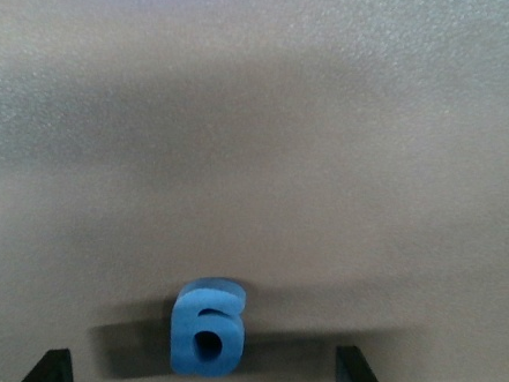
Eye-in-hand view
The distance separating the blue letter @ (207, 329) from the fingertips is 2.8 centimeters.
